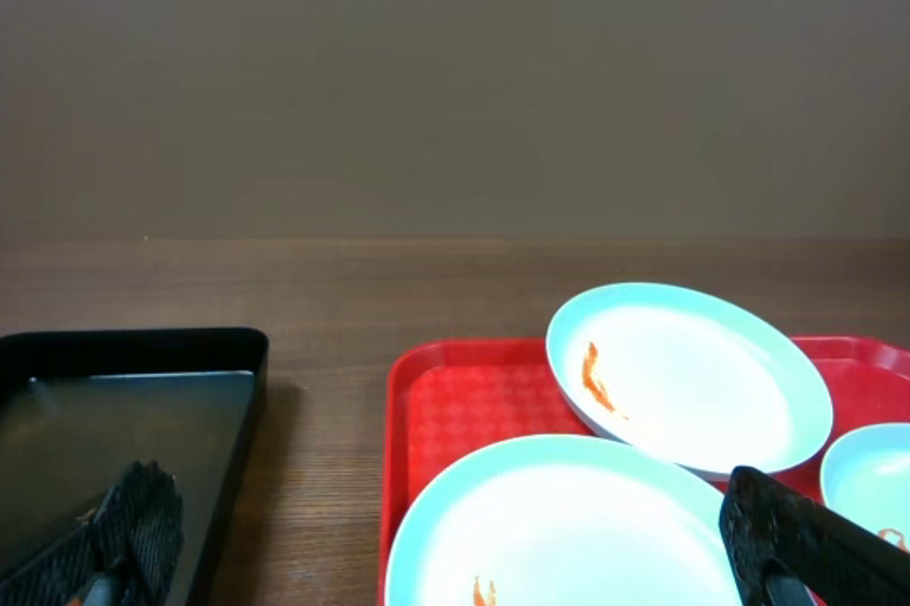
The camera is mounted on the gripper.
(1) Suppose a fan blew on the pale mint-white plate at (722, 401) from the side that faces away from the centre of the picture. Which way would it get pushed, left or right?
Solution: left
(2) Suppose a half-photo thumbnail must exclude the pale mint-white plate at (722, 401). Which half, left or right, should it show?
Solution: left
